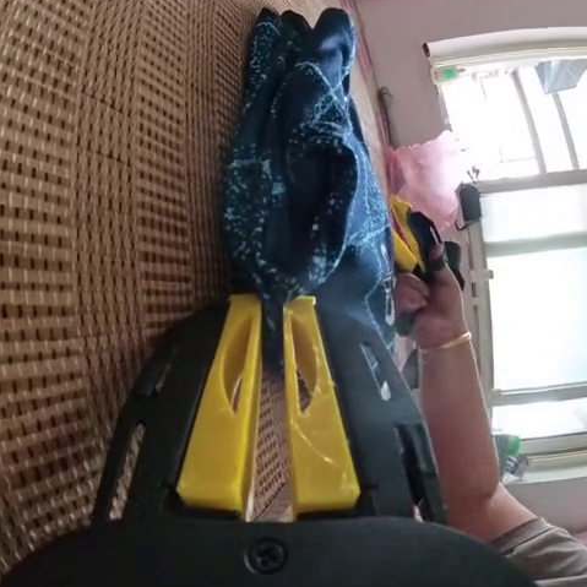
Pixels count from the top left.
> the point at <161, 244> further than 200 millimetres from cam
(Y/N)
N
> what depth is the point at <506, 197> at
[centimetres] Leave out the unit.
148.3
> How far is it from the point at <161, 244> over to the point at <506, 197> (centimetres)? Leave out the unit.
180.4
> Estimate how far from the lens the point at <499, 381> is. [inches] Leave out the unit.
60.3
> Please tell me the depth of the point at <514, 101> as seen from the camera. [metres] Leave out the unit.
1.425
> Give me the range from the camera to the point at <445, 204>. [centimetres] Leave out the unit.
117.8
